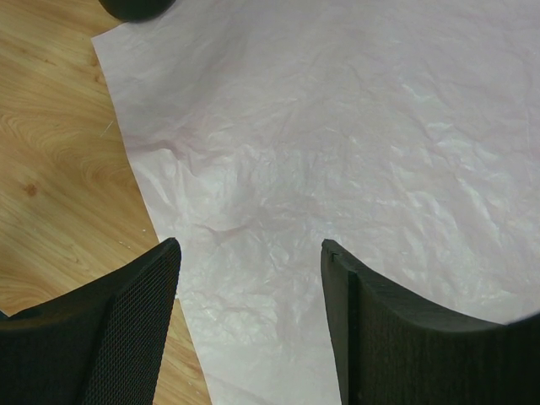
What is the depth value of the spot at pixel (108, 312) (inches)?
3.1 in
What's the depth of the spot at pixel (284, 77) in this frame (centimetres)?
35.9 cm
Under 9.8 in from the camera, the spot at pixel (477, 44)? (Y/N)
N
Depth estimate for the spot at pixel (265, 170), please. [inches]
13.3 in
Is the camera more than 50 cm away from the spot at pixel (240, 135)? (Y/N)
N
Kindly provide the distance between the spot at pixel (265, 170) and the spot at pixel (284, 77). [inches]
3.9 in
